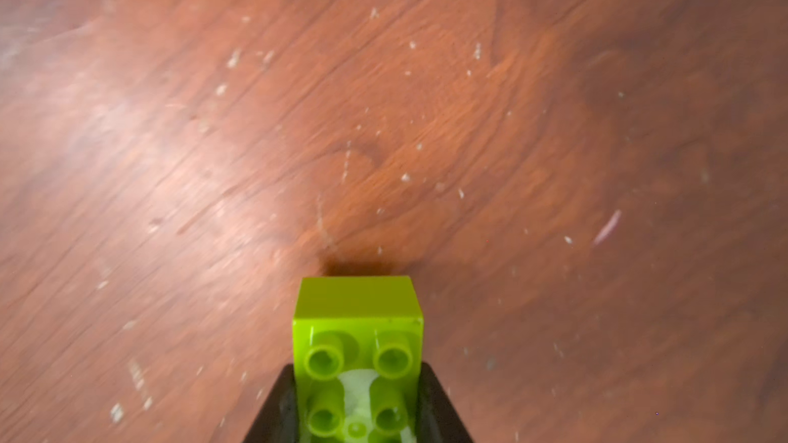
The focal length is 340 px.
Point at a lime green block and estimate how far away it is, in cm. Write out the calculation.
Pixel: (356, 315)
Edge pixels: (296, 388), (417, 388)
Size in the image = 417 - 296 = 121 px
Physical size ≈ 3.0 cm
Depth = focal length · physical size / size in the image = 340 · 3.0 / 121 = 8.4 cm
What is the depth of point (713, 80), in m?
0.09
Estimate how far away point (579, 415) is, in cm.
12.7
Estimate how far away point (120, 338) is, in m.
0.11
